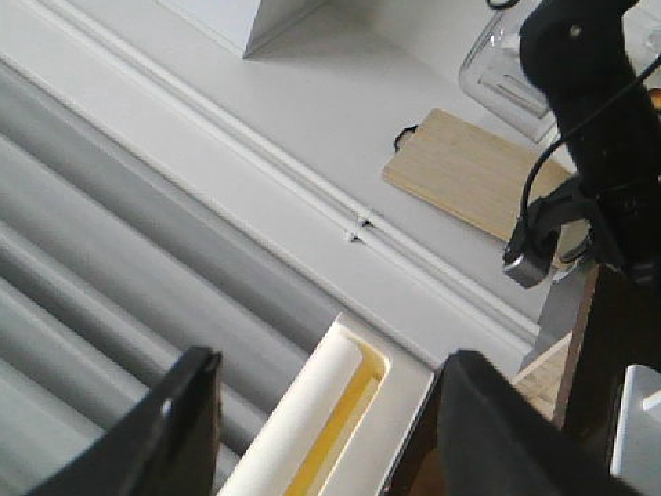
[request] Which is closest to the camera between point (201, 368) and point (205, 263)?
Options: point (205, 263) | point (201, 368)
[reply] point (201, 368)
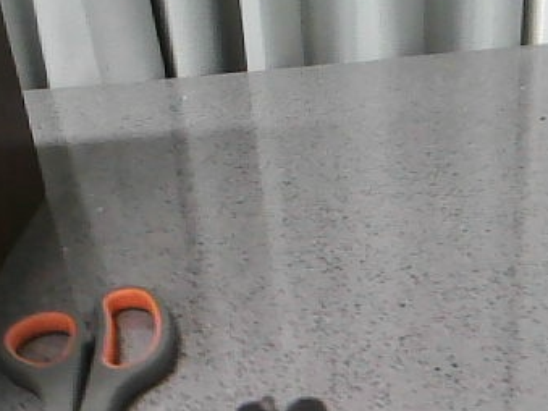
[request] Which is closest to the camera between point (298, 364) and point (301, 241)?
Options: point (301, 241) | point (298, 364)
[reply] point (298, 364)
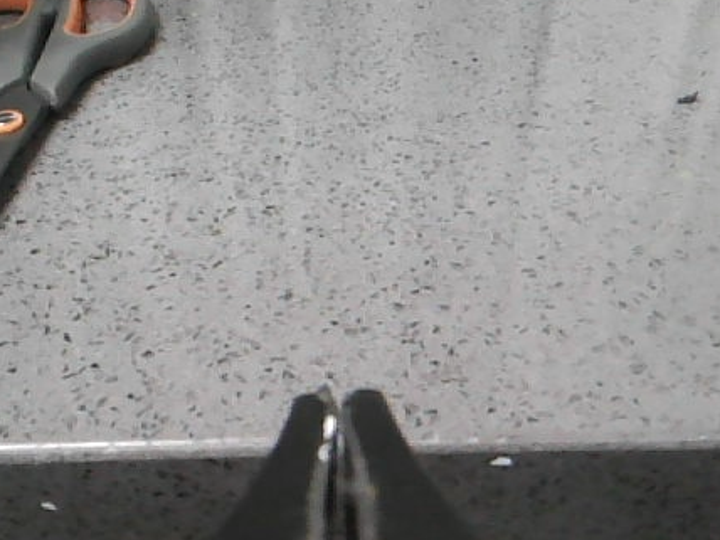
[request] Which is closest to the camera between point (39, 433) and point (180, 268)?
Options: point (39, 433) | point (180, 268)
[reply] point (39, 433)
